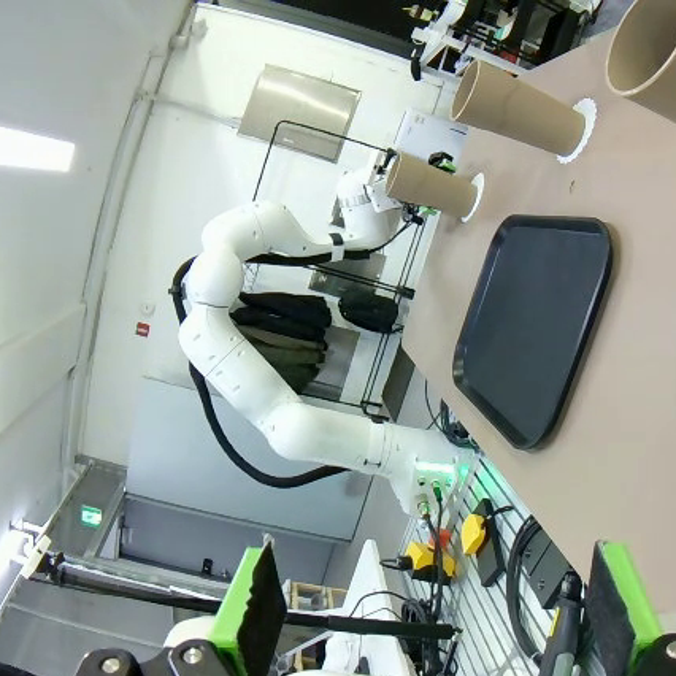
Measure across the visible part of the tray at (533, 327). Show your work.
Actual span ≈ 26.5 cm
Edges: (496, 428), (566, 217)
Span in the image = √((566 - 496)² + (428 - 217)²) = 222 px
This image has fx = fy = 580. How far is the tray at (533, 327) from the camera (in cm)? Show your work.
Depth = focal length × actual span / span in the image = 580 × 26.5 / 222 = 69.2 cm
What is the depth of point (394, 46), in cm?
389.5
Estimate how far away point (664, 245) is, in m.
0.470
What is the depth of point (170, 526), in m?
4.670
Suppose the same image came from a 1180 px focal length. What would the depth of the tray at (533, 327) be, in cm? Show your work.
Depth = focal length × actual span / span in the image = 1180 × 26.5 / 222 = 140.9 cm
